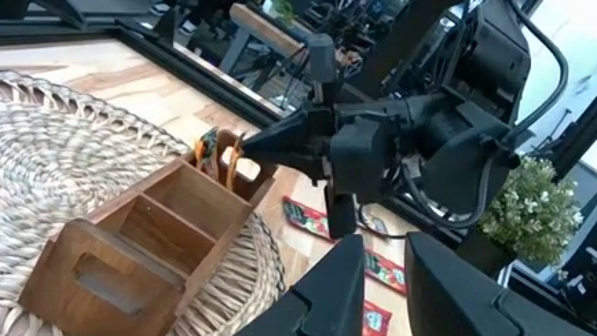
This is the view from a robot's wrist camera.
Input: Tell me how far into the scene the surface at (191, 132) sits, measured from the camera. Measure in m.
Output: 0.597
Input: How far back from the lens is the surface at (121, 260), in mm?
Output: 243
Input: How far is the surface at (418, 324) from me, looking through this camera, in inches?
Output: 3.4
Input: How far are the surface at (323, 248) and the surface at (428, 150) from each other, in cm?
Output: 22.0
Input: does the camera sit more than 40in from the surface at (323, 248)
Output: No.
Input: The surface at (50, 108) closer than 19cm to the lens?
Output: No.
